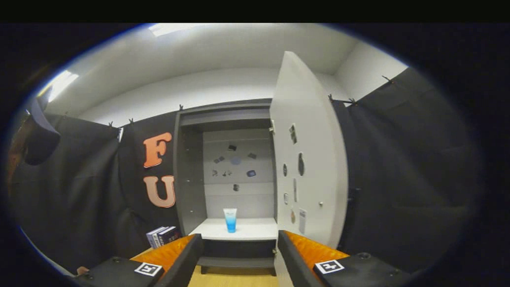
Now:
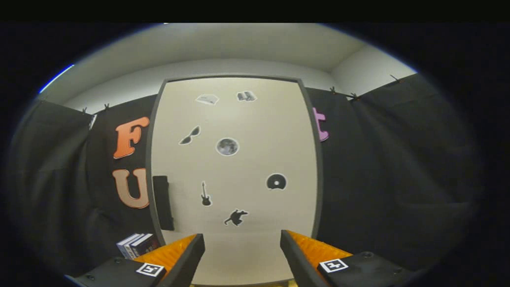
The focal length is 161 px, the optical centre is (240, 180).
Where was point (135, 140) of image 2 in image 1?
[161, 153]
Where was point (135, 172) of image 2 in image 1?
[163, 178]
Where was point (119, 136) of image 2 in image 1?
[147, 149]
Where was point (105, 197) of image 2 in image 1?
[136, 200]
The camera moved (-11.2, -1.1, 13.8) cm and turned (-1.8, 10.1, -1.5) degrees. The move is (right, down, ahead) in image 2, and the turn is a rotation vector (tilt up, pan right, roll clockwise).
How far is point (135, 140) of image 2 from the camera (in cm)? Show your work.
Match in image 1: (161, 153)
Lens distortion: too large to triangulate
Depth ≈ 82.6 cm
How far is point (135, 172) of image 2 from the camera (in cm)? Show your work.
Match in image 1: (163, 178)
Lens distortion: too large to triangulate
Depth ≈ 82.1 cm
